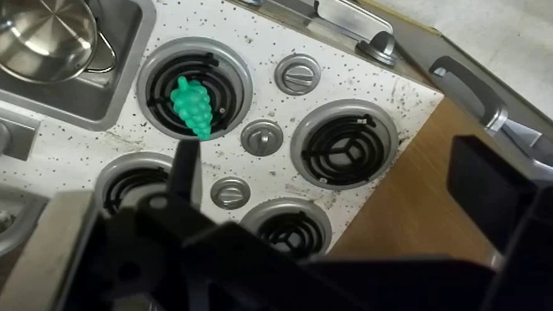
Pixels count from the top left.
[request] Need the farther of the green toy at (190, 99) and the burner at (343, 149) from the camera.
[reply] the burner
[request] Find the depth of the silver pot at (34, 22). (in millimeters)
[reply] approximately 553 mm
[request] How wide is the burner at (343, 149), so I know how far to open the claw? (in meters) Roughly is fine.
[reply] approximately 0.10 m
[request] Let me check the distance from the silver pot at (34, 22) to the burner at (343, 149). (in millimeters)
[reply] approximately 407 mm
